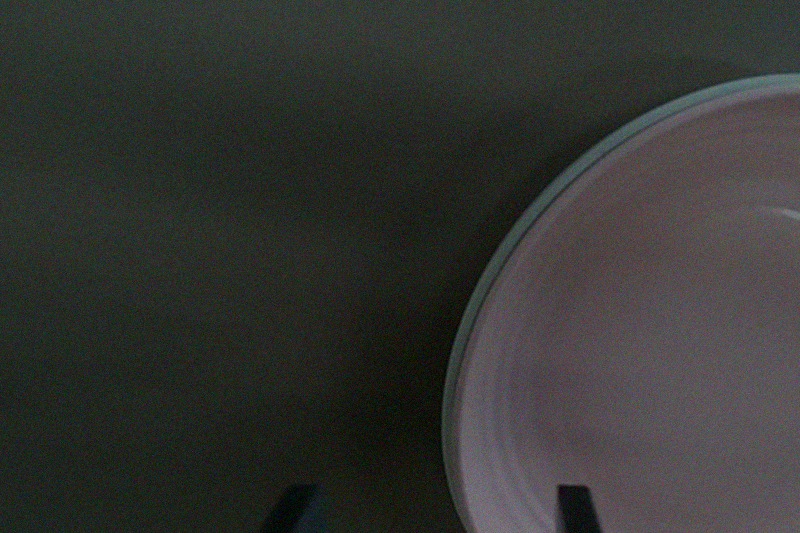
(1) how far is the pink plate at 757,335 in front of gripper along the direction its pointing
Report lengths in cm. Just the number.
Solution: 8.5
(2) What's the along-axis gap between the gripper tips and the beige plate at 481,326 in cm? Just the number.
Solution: 4.2
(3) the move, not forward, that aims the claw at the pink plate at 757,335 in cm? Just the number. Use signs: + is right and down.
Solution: (10.4, -2.6)
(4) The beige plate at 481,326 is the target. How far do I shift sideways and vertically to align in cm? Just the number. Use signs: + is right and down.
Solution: (1.0, -3.7)
